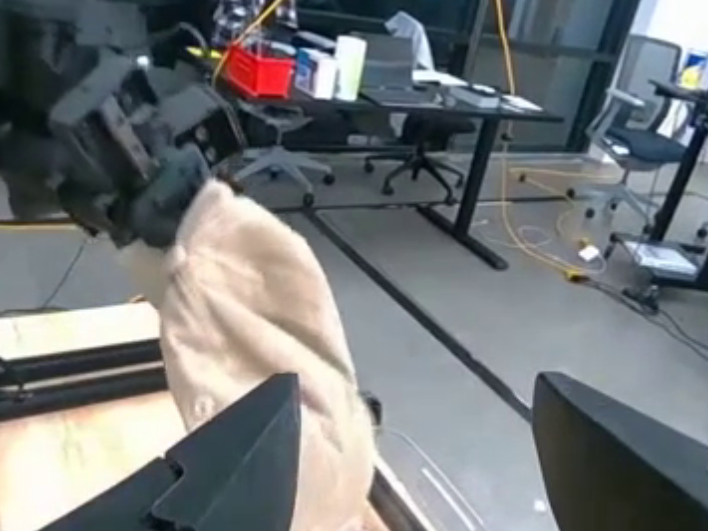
<question>Say whether the tan cloth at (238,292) is less than 11 cm from the pincer tips.</question>
<answer>No.</answer>
